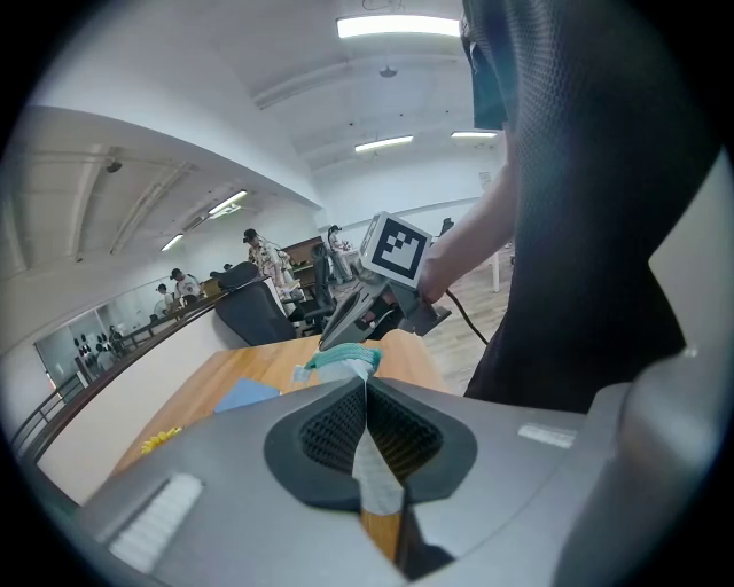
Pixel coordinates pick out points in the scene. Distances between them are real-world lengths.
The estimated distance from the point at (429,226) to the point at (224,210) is 518.1 cm.
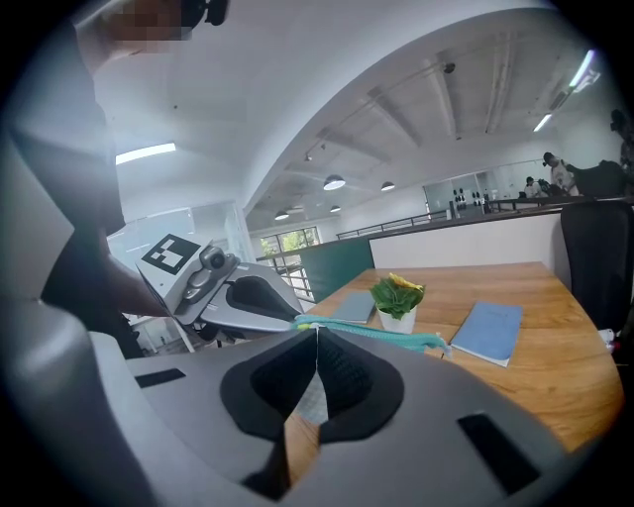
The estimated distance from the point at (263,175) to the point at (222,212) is 180.5 cm.
